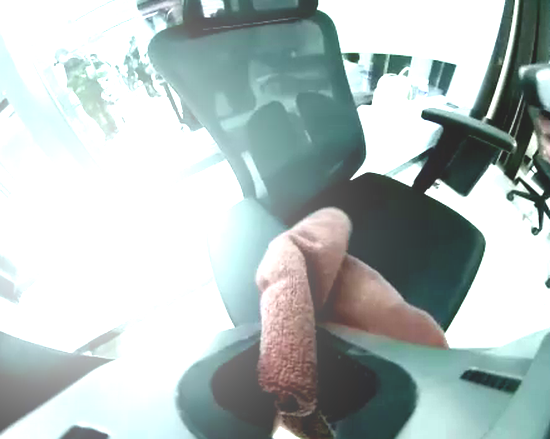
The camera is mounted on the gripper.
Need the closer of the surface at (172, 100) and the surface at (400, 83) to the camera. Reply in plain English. The surface at (172, 100), I think.
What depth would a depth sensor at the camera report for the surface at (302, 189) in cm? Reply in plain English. About 54.6 cm.
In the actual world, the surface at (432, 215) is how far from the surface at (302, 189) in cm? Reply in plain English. 38.2 cm
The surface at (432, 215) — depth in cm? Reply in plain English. Somewhere near 42.7 cm.
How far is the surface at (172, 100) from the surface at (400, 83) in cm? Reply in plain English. Straight line: 108.4 cm.
